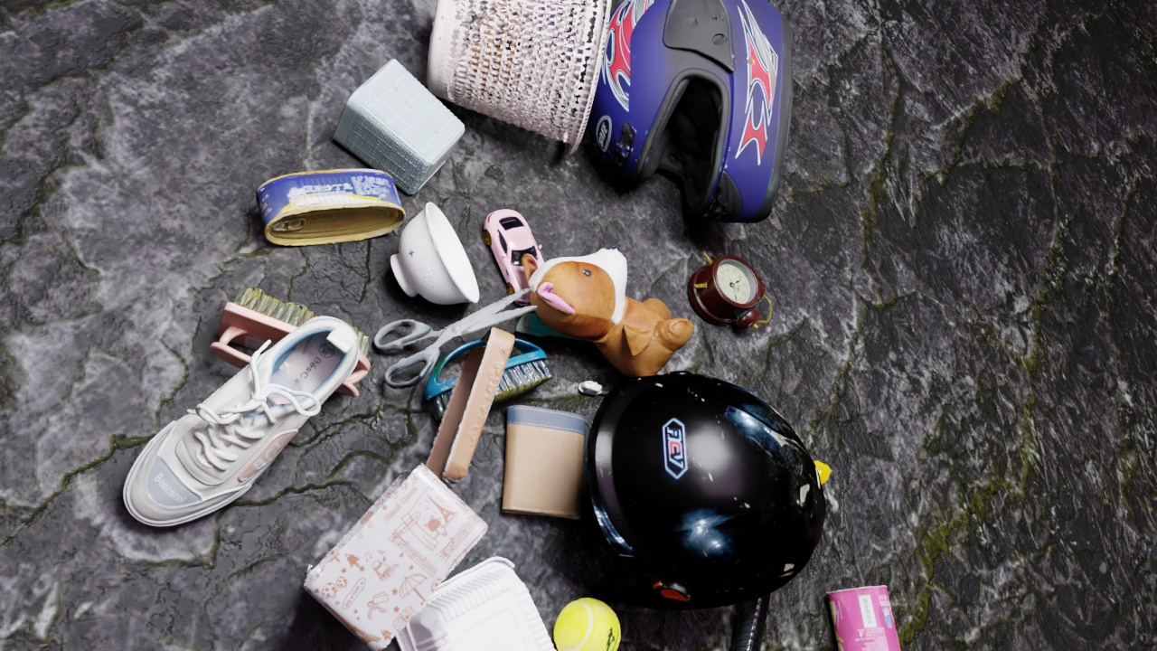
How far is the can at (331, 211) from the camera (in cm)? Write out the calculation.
Edges: (259, 212), (400, 199)
Actual size across the view ≈ 14.9 cm
Apparent size = √((400 − 259)² + (212 − 199)²) = 142 px
Focal length ≈ 830 px
Depth = focal length × actual size / apparent size = 830 × 14.9 / 142 = 87.1 cm
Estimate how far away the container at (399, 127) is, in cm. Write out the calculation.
Edges: (355, 90), (441, 166)
Actual size across the view ≈ 13.1 cm
Apparent size = √((441 − 355)² + (166 − 90)²) = 115 px
Depth = focal length × actual size / apparent size = 830 × 13.1 / 115 = 94.5 cm
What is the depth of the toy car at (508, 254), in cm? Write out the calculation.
Edges: (491, 211), (527, 287)
Actual size across the view ≈ 9.8 cm
Apparent size = √((527 − 491)² + (287 − 211)²) = 84 px
Depth = focal length × actual size / apparent size = 830 × 9.8 / 84 = 96.8 cm
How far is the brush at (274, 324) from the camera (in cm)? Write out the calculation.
Edges: (221, 317), (368, 373)
Actual size across the view ≈ 15.3 cm
Apparent size = √((368 − 221)² + (373 − 317)²) = 157 px
Depth = focal length × actual size / apparent size = 830 × 15.3 / 157 = 80.9 cm
